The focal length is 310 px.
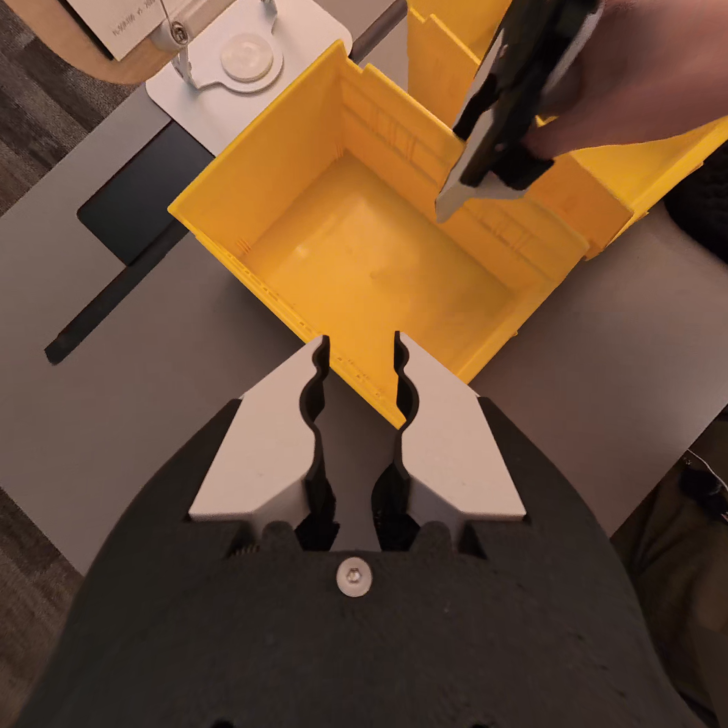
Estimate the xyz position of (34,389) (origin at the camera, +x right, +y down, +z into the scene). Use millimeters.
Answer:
(-377, 29, 349)

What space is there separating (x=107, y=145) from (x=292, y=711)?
0.549 metres

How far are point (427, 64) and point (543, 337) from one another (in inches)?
12.08

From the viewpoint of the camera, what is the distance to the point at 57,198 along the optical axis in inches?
14.50

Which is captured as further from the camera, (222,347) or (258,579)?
(222,347)

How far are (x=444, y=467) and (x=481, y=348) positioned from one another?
0.246 m

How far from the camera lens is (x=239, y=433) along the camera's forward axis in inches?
3.23

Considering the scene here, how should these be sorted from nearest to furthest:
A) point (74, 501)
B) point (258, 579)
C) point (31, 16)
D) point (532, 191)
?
point (258, 579) < point (31, 16) < point (532, 191) < point (74, 501)

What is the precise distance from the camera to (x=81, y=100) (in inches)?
46.12

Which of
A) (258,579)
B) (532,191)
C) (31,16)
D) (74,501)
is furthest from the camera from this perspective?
(74,501)

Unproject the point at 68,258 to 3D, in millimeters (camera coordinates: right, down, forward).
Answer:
(-350, -125, 362)

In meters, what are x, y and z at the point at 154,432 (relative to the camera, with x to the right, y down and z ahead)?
(-0.235, 0.077, 0.342)

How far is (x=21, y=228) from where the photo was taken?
366 millimetres

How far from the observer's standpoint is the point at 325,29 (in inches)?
14.79

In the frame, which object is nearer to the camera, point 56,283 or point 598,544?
point 598,544

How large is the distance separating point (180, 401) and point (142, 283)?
146 mm

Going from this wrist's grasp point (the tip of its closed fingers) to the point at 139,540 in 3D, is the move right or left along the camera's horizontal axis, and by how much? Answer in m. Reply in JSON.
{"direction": "left", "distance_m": 0.043}

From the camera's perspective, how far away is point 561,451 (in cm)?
33.3

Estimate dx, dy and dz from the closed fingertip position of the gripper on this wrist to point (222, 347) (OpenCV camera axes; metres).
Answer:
(-0.162, -0.005, 0.196)

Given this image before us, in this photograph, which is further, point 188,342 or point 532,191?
point 188,342

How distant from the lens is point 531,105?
164 millimetres

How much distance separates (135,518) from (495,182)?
272 millimetres

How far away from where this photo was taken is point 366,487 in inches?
13.13

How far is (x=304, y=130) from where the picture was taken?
30.2 cm

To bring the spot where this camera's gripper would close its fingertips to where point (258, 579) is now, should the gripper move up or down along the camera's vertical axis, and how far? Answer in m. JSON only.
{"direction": "down", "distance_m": 0.050}

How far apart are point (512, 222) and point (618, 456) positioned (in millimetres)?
274

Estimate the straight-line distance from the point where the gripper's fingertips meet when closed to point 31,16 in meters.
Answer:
0.297
